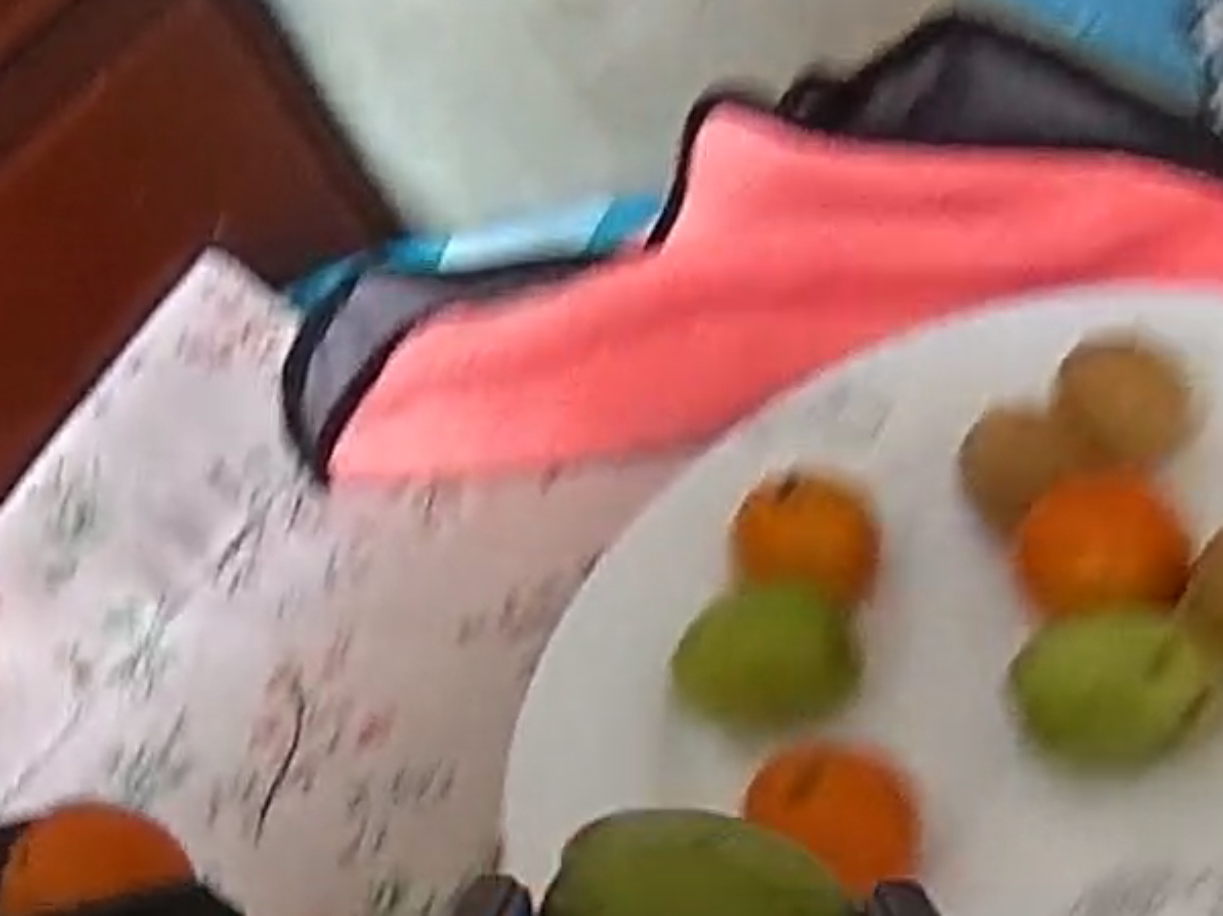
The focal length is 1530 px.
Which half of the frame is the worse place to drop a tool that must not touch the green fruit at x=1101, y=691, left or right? right
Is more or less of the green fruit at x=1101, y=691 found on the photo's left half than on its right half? less
